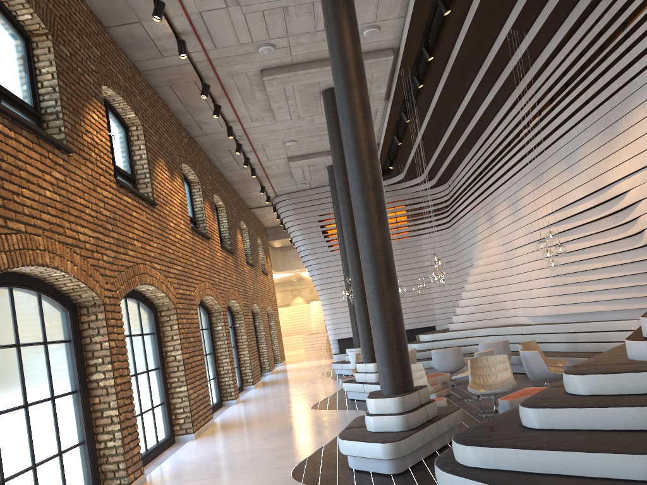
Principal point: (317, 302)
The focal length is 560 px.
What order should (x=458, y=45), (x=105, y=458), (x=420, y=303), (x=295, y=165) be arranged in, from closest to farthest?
(x=105, y=458)
(x=458, y=45)
(x=295, y=165)
(x=420, y=303)

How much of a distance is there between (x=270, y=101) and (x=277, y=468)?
7.34 m

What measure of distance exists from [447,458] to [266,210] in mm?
17899

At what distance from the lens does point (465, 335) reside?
13.0 m

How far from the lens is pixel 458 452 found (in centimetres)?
428

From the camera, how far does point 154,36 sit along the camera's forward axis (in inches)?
323

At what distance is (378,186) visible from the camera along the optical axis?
244 inches

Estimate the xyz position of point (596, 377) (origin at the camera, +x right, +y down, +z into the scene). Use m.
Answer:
(2.16, 0.58, 4.31)

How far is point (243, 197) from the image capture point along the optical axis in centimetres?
1885

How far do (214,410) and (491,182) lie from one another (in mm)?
8040

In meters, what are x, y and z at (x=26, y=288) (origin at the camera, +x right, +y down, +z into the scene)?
(-2.83, -0.13, 5.41)

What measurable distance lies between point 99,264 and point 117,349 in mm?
1009

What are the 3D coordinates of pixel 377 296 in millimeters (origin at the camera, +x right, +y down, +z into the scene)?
(665, -69, 6128)

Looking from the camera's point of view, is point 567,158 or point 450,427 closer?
point 450,427

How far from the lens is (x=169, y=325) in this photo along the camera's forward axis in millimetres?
9230

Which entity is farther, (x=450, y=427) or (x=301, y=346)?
(x=301, y=346)

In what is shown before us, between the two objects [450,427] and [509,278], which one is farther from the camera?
[509,278]

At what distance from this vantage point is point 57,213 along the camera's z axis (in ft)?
18.3

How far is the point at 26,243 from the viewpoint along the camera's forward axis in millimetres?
4946

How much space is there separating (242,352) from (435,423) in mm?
10319

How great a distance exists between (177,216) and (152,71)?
2.47m

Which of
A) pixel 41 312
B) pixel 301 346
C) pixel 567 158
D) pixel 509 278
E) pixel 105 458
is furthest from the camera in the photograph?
pixel 301 346

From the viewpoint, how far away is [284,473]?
20.5ft
